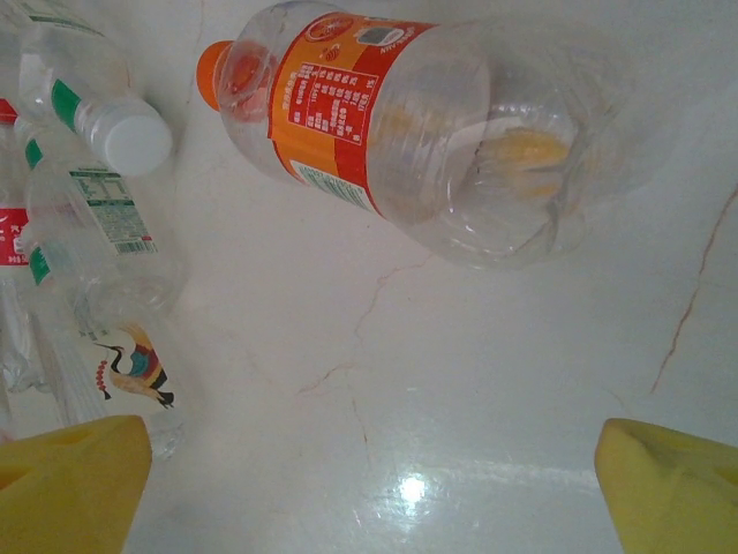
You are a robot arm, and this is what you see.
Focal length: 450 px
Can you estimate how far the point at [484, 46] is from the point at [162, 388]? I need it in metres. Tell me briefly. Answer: Straight line: 0.265 m.
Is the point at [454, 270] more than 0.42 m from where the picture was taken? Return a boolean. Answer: False
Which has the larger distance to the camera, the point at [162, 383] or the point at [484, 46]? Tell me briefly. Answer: That's the point at [162, 383].
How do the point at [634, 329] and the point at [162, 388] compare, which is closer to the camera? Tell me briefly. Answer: Pretty sure it's the point at [634, 329].
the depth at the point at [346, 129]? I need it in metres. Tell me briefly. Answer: Estimated at 0.117 m.
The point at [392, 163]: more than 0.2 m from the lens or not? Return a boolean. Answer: False
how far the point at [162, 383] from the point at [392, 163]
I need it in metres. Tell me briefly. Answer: Estimated: 0.237 m.
